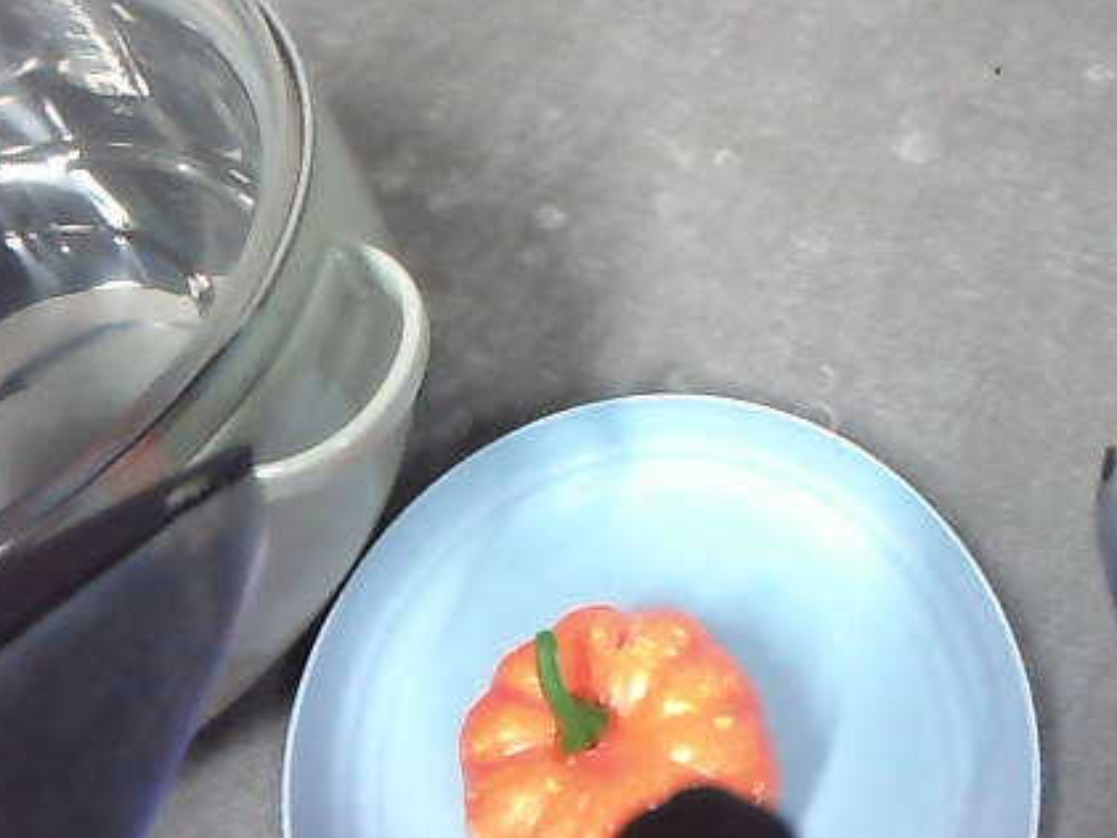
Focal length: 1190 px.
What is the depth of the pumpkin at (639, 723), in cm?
28.2
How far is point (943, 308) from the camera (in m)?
0.423
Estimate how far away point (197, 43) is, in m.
0.351
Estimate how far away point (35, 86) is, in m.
0.378
